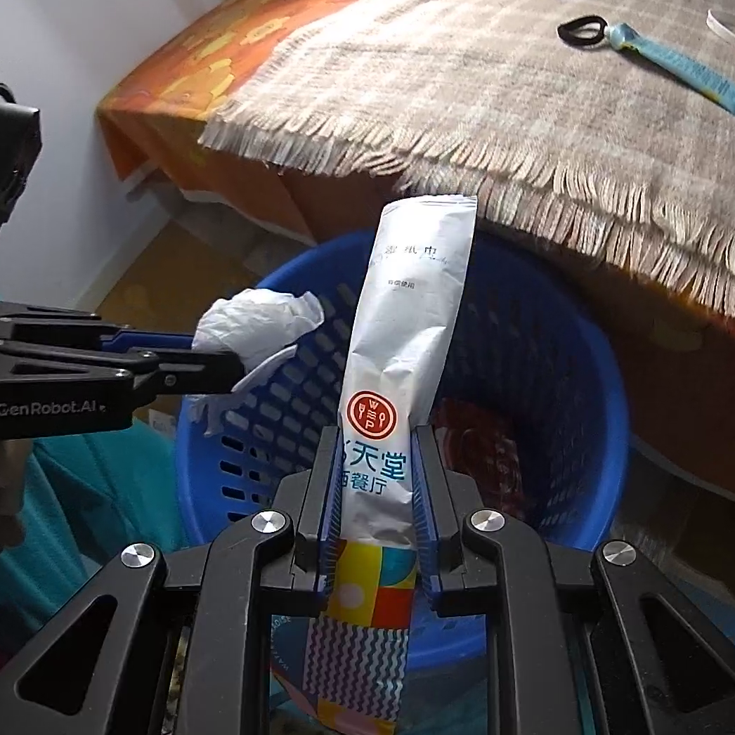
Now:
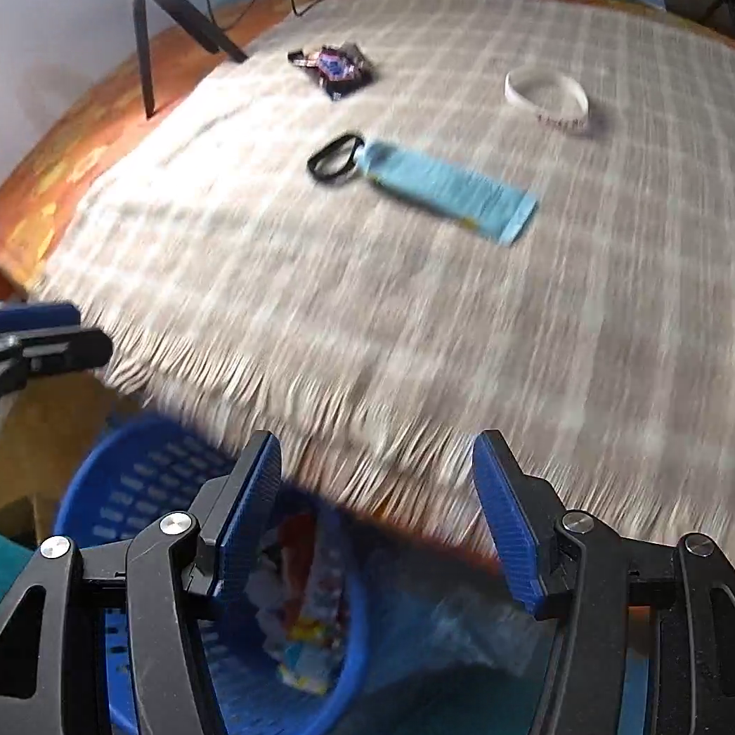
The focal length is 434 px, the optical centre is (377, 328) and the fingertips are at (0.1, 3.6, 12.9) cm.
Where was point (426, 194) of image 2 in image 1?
[675, 68]
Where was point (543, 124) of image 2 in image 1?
out of view
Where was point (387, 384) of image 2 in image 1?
[675, 191]
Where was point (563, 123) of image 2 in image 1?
out of view
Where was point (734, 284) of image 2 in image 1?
out of view
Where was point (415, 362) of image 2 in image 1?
[694, 180]
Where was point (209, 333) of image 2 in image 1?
[482, 133]
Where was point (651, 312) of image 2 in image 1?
out of view
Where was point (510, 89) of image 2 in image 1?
[713, 20]
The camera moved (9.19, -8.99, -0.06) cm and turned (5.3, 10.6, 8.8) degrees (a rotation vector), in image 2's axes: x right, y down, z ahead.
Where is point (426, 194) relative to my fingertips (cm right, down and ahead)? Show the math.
In image 1: (675, 68)
Lens distortion: too large to triangulate
Depth by eye ≈ 22.3 cm
Right of the camera ≈ 2.6 cm
Down from the camera ≈ -7.1 cm
From the fingertips = (right, down, depth) − fingertips = (2.6, -7.1, 22.3) − (0.1, 3.6, 12.9) = (2.5, -10.7, 9.4) cm
Between the fingers? no
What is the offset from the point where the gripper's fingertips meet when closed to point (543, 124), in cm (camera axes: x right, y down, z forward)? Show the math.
In image 1: out of view, so can't triangulate
Depth by eye ≈ 25.0 cm
Right of the camera ≈ 11.0 cm
Down from the camera ≈ -13.5 cm
From the fingertips = (right, down, depth) − fingertips = (11.0, -13.5, 25.0) − (0.1, 3.6, 12.9) = (10.9, -17.1, 12.1) cm
Between the fingers? no
